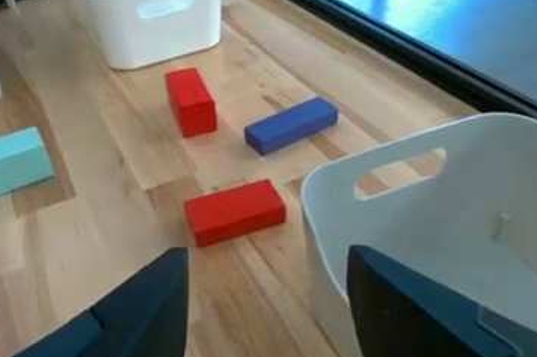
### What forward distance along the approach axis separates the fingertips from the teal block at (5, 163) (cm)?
About 23.2 cm

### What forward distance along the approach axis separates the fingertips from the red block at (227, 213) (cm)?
About 18.7 cm

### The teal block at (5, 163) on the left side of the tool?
Yes

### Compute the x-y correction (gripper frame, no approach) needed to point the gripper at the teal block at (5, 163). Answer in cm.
17.0 cm to the left, 5.3 cm down

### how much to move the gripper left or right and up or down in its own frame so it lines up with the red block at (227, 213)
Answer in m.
0.012 m to the left, 0.071 m down

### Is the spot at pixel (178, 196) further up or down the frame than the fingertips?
Up

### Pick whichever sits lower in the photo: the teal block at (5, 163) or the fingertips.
The fingertips

